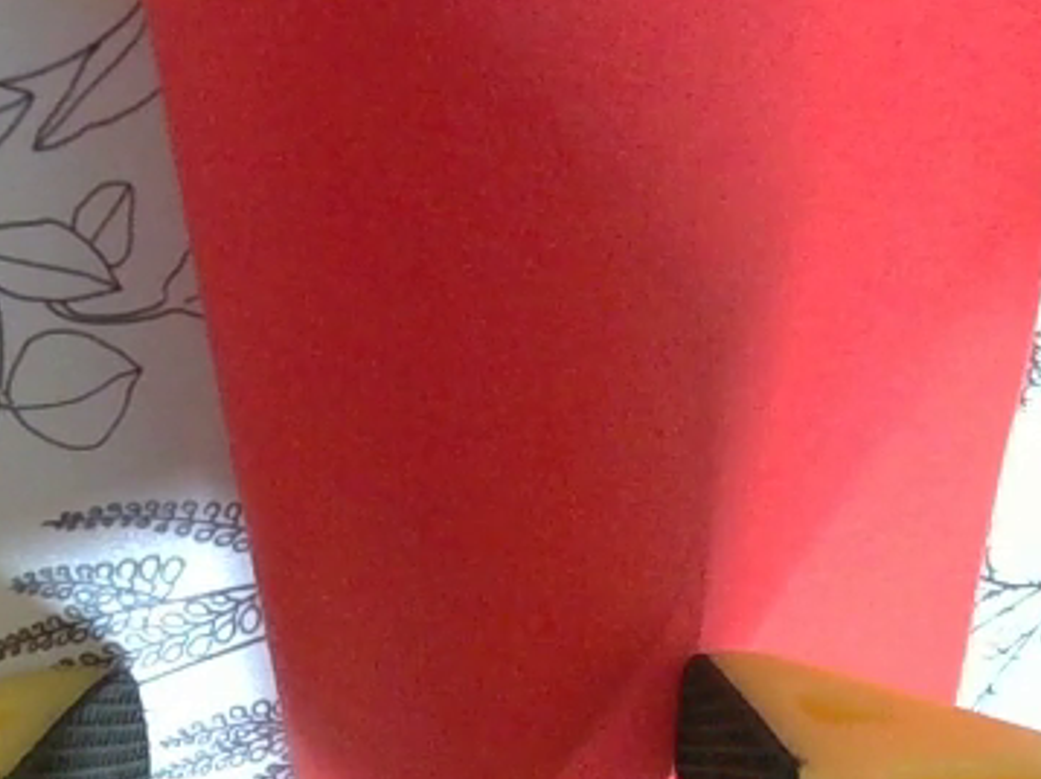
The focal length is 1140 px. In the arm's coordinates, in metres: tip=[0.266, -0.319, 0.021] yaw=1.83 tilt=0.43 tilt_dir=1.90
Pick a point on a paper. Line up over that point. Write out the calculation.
Paper: at (603, 172)
Spot straight below the gripper: (390, 687)
Offset right in the image ≈ 0.018 m
Offset up in the image ≈ 0.043 m
Image right, in the arm's axes = (cos(yaw), sin(yaw)) = (cos(1.83), sin(1.83)) = (-0.256, 0.967)
Image up, in the arm's axes = (-sin(yaw), cos(yaw)) = (-0.967, -0.256)
Move = offset right × image right + offset up × image up = 0.018 × (-0.256, 0.967) + 0.043 × (-0.967, -0.256) = (-0.046, 0.006) m
Target = tip + move = (0.266, -0.319) + (-0.046, 0.006) = (0.220, -0.313) m
Length of the move = √((-0.046)² + 0.006²) = 0.046 m
Lined up before moving (within 0.02 m)? 0.046 ≥ 0.02, so no
